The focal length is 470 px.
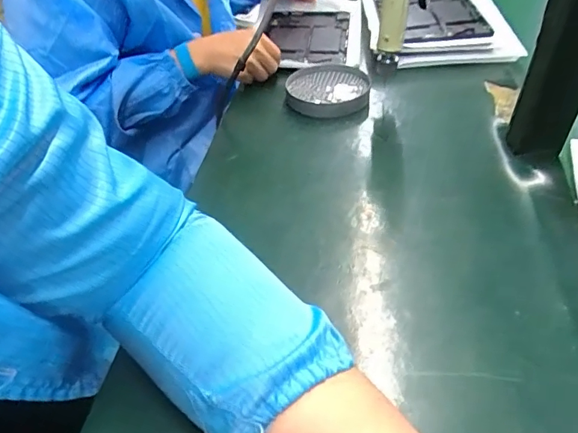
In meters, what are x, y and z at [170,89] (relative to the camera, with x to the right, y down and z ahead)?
(-0.167, -0.179, 0.658)

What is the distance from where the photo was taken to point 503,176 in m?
0.497

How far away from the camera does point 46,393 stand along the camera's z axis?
0.303 metres

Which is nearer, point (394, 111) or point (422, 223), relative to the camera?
point (422, 223)

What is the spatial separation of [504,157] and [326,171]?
19.2cm

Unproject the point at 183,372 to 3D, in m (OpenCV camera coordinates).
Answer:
(-0.065, 0.096, 0.286)

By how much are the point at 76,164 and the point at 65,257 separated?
0.181 ft

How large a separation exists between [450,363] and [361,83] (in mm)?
416

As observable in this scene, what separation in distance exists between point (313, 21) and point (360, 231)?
1.810ft

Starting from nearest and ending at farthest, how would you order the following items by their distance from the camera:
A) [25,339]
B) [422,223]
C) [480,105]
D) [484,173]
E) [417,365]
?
[25,339], [417,365], [422,223], [484,173], [480,105]

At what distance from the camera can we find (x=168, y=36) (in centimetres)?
64.3

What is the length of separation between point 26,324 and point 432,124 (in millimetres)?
515

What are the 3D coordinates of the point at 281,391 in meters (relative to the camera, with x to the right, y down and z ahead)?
(-0.004, 0.098, 0.262)

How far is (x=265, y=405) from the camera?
261mm

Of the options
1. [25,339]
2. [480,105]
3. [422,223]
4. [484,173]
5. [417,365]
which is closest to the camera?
[25,339]

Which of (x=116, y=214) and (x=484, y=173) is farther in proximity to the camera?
(x=484, y=173)

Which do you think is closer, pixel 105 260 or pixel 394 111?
pixel 105 260

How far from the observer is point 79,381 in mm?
346

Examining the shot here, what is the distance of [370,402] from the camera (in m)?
0.270

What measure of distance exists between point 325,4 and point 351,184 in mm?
504

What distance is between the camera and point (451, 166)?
1.734 ft

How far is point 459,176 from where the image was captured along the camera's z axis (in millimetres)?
503

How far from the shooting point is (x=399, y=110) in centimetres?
62.1
